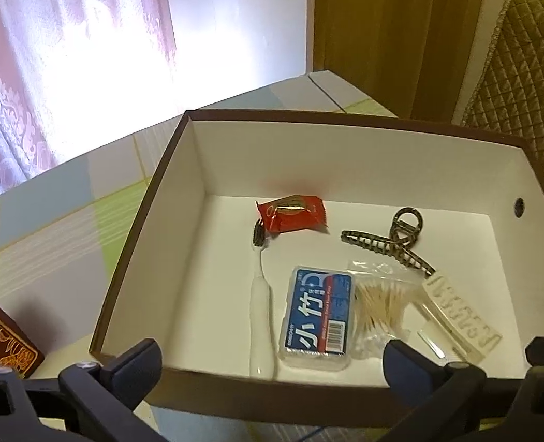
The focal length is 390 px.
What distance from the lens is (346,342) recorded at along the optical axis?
0.288 m

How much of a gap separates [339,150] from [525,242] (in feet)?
0.680

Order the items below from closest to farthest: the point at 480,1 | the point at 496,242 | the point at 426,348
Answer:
the point at 426,348 → the point at 496,242 → the point at 480,1

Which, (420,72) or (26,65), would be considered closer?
(420,72)

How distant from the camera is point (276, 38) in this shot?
691mm

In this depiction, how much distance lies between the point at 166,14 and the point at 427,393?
4.501ft

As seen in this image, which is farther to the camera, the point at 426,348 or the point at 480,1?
the point at 480,1

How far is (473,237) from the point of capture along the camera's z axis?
1.270 ft

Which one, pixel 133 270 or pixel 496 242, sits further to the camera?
pixel 496 242

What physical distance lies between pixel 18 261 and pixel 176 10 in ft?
3.413

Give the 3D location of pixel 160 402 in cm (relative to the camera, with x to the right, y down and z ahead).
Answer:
(-8.7, 13.9, 26.5)

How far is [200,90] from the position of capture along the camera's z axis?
1.298m

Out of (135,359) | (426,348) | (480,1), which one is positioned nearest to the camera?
(135,359)

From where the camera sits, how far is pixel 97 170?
18.95 inches

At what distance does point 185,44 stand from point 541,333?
1.279 meters

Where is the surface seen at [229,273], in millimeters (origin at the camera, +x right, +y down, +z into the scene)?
(-41, 50, 369)

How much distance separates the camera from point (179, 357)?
1.025ft

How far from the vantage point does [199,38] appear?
1.055m

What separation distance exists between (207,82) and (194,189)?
89.9 cm

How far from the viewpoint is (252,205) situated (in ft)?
1.395

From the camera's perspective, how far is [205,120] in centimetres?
35.9

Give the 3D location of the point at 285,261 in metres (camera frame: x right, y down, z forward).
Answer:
(0.014, 0.039, 0.376)

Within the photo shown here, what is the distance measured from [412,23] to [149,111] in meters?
1.073
